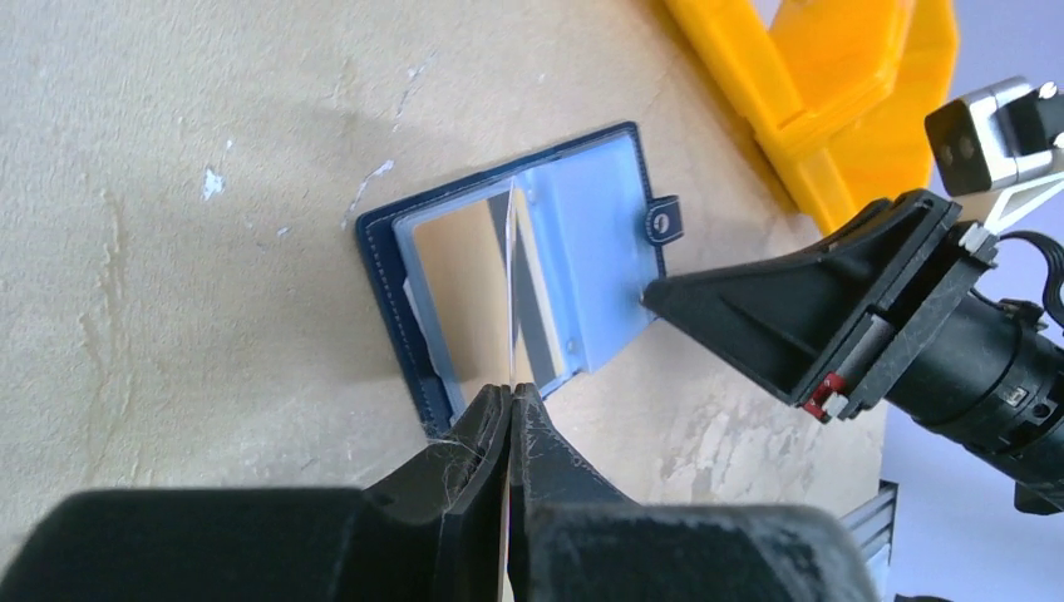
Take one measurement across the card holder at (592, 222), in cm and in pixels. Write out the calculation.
Real span ≈ 9.9 cm
Opposite edges: (498, 168), (571, 376)
Span in the image = sqrt((571 - 498)^2 + (376 - 168)^2) = 220 px
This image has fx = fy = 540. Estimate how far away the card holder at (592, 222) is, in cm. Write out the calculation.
Distance from the camera = focal length * real span / span in the image = 540 * 9.9 / 220 = 24.3 cm
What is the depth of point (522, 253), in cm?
22.3
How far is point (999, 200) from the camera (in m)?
0.213
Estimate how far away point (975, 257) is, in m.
0.196
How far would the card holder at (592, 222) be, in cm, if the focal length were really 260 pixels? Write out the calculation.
Distance from the camera = focal length * real span / span in the image = 260 * 9.9 / 220 = 11.7 cm
